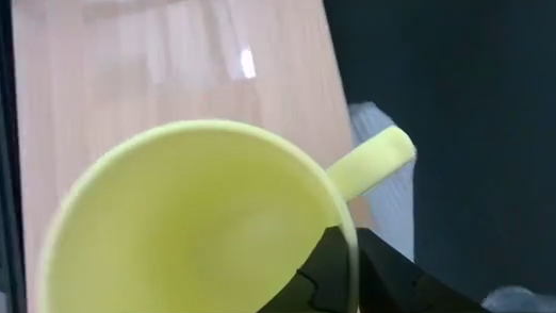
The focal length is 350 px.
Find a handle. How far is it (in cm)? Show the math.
Position in the image: (386, 151)
Endpoints: (361, 145), (383, 177)
Size in the image = sqrt((383 - 361)^2 + (177 - 145)^2) = 39 px
Physical size ≈ 1.3 cm
Distance from the camera = focal length * physical size / size in the image = 350 * 1.3 / 39 = 11.7 cm
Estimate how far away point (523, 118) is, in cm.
32.0
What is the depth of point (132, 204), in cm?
10.8
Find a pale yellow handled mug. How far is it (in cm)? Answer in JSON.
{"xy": [194, 216], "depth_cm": 12.5}
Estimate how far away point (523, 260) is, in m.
0.298
